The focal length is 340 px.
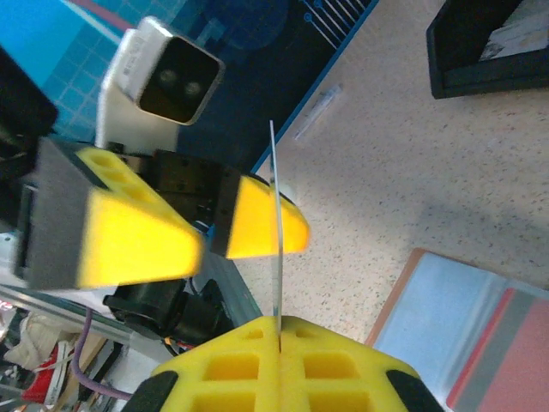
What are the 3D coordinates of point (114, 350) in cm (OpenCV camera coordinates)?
(-36.3, 31.7, 74.9)

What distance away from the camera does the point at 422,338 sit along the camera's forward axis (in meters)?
0.244

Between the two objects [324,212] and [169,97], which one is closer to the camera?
[169,97]

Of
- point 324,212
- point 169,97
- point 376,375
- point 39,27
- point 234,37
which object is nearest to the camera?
point 376,375

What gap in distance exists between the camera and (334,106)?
594 millimetres

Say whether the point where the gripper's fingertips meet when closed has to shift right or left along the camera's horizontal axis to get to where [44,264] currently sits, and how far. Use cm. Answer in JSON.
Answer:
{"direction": "left", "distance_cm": 8.3}

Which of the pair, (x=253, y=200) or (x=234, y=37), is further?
(x=234, y=37)

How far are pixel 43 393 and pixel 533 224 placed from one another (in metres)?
0.995

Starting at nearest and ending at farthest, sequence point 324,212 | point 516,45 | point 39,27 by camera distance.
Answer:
point 516,45, point 324,212, point 39,27

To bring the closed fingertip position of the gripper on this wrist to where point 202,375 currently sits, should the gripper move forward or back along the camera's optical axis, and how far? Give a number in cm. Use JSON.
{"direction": "back", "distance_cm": 3.0}

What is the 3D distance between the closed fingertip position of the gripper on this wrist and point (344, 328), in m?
0.244

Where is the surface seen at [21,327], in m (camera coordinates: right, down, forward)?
(-0.679, 0.314, 0.885)

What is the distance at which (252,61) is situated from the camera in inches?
28.05

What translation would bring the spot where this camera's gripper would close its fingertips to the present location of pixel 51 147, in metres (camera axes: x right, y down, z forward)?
(-0.081, -0.057, 0.025)

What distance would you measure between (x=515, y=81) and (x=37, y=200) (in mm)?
339

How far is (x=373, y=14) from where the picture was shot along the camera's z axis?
686 millimetres

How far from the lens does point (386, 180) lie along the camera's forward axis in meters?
0.382

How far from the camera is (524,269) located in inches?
8.86

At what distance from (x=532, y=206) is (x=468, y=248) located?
5.2 centimetres

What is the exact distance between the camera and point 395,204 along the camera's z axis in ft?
1.149

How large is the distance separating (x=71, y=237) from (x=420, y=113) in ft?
1.295

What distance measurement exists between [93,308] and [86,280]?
0.361 meters

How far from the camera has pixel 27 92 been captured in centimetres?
19.1

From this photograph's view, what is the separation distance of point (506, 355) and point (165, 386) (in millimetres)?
218

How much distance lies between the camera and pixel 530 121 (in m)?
0.280

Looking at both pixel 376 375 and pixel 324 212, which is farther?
pixel 324 212

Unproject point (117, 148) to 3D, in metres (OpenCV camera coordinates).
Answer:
(-0.087, -0.033, 0.182)
